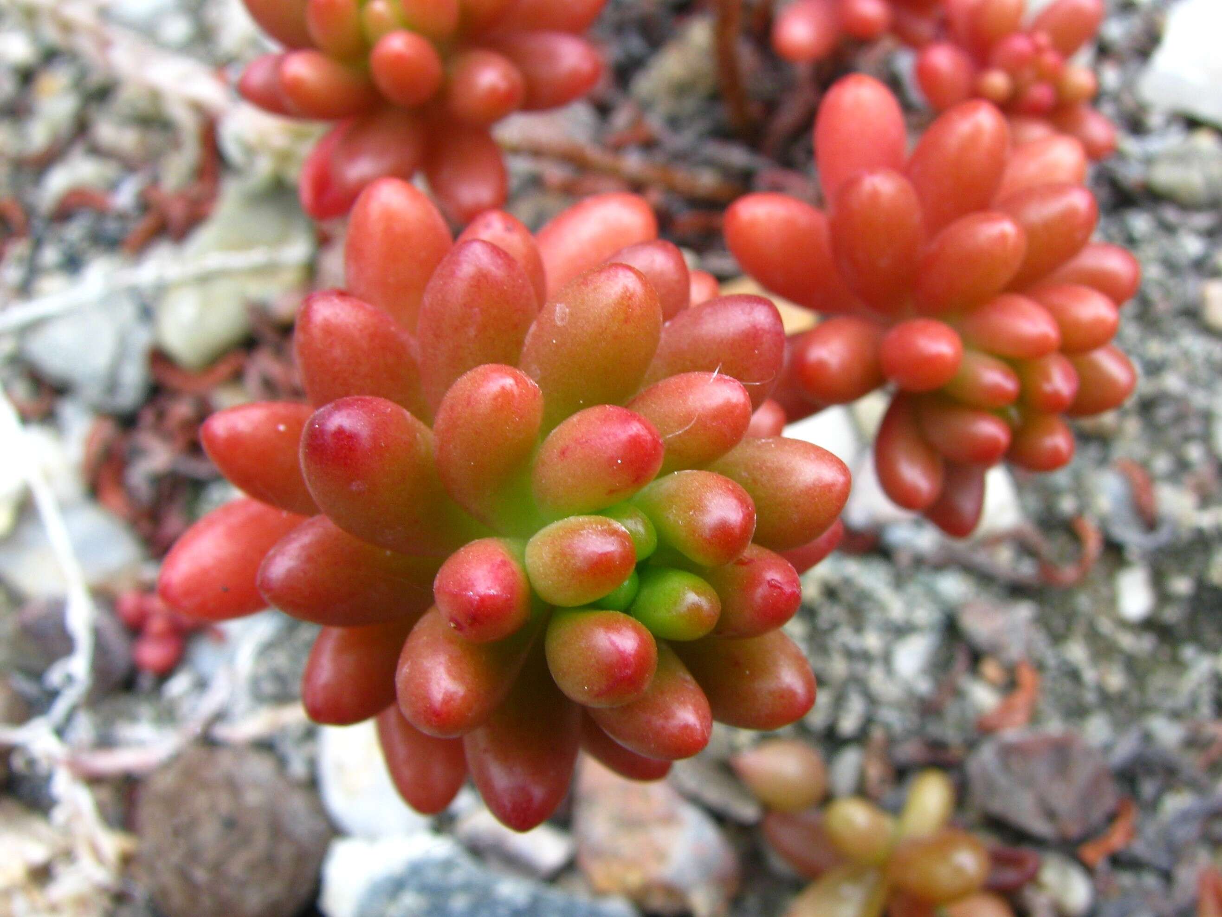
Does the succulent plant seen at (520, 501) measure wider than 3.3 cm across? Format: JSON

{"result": true}

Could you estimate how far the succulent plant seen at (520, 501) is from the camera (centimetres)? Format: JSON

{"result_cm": 10.2}

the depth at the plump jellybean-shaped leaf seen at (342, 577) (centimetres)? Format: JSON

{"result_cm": 10.2}

